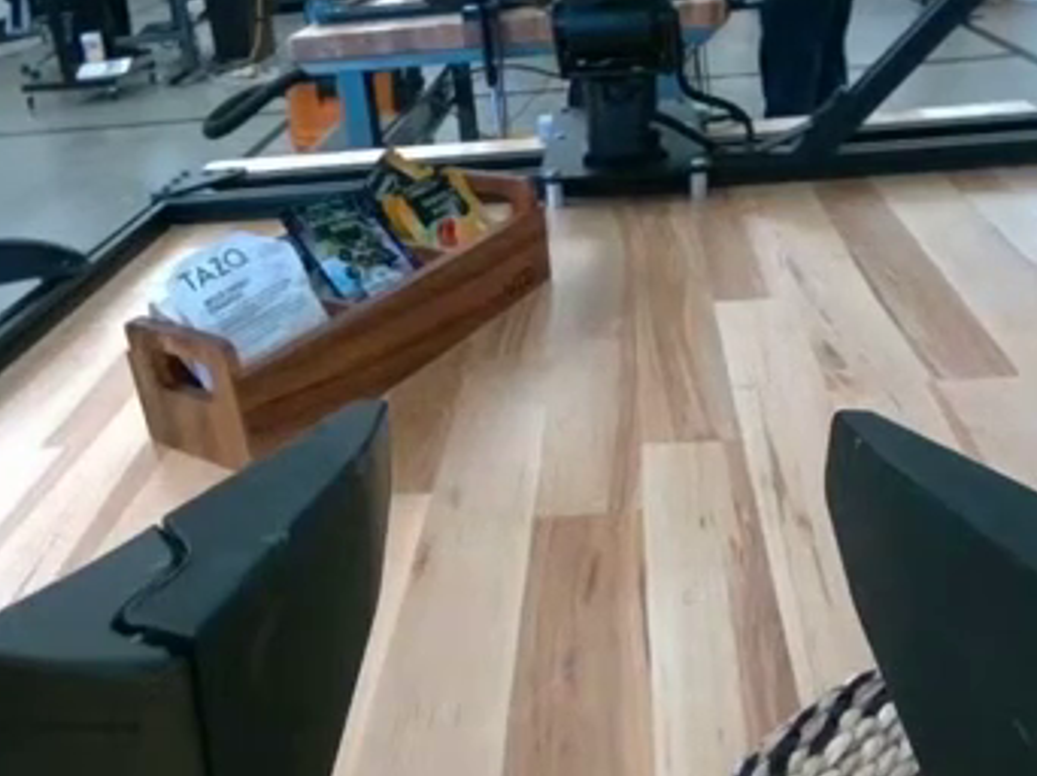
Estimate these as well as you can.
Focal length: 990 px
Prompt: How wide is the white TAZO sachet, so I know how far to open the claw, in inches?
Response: 2.4 inches.

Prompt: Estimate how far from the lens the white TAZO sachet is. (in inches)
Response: 18.0 inches.

